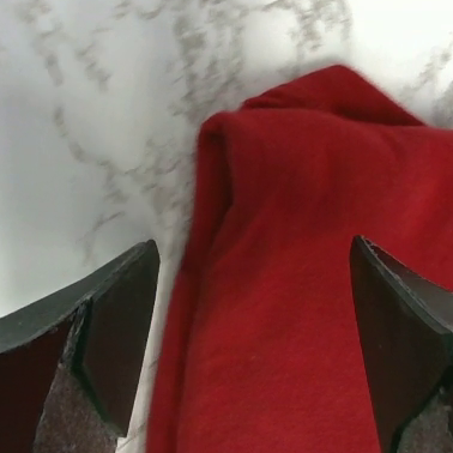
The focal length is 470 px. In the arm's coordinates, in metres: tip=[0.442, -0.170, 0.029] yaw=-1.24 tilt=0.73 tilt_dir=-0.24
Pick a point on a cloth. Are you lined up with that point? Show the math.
Cloth: pixel (273, 325)
Going straight down, the gripper lands at: (244, 248)
Gap right in the image ≈ 0.011 m
Gap up in the image ≈ -0.030 m
Image right, in the arm's axes = (cos(yaw), sin(yaw)) = (cos(-1.24), sin(-1.24)) = (0.325, -0.946)
Image up, in the arm's axes = (-sin(yaw), cos(yaw)) = (0.946, 0.325)
Move = gap right × image right + gap up × image up = 0.011 × (0.325, -0.946) + (-0.030) × (0.946, 0.325) = (-0.025, -0.020) m
Goal = tip + move = (0.442, -0.170) + (-0.025, -0.020) = (0.417, -0.190) m
Distance to move = √((-0.025)² + (-0.020)²) = 0.032 m
Lined up (within 0.02 m)? 0.032 ≥ 0.02, so no
